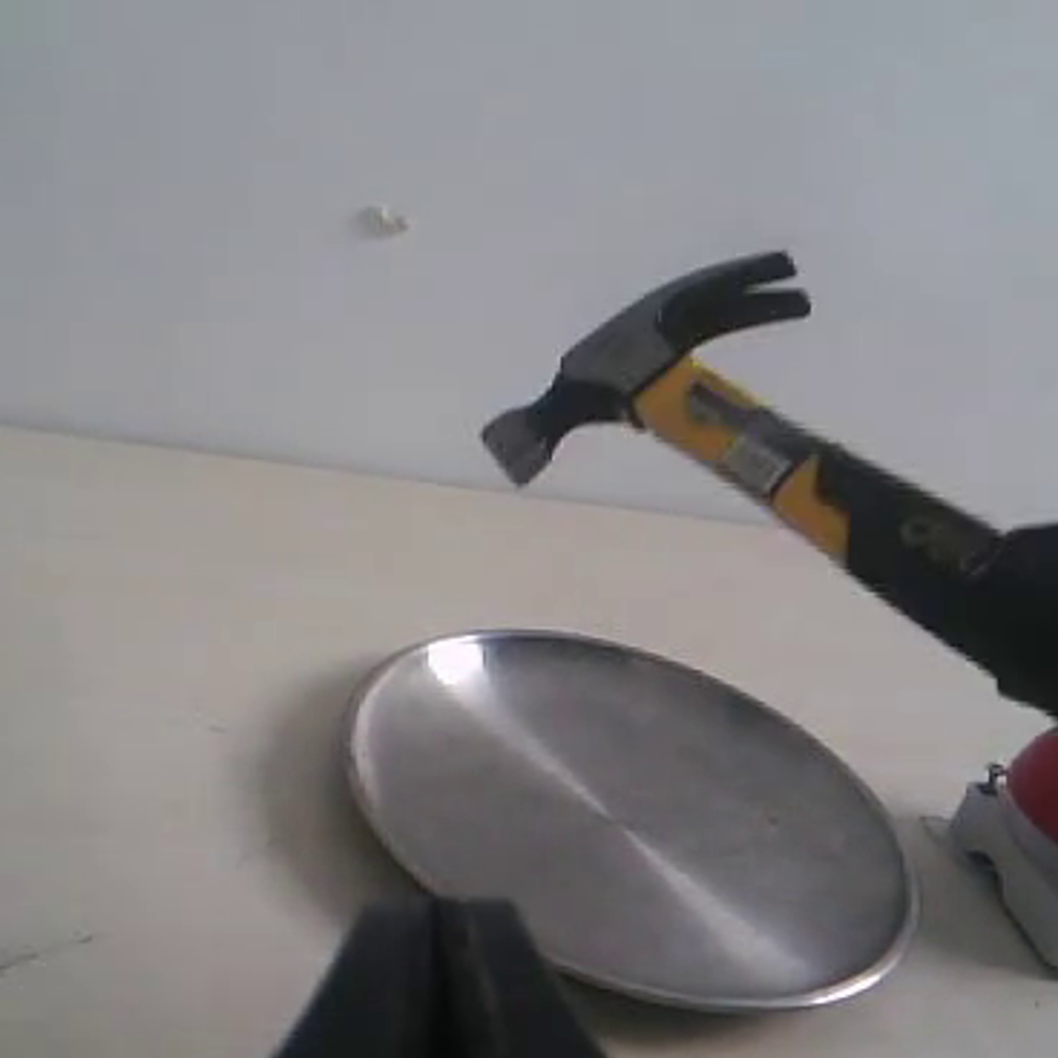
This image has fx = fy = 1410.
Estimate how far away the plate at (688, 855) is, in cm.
46.5
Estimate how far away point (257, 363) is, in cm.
67.9
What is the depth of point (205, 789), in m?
0.464
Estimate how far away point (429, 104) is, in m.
0.629
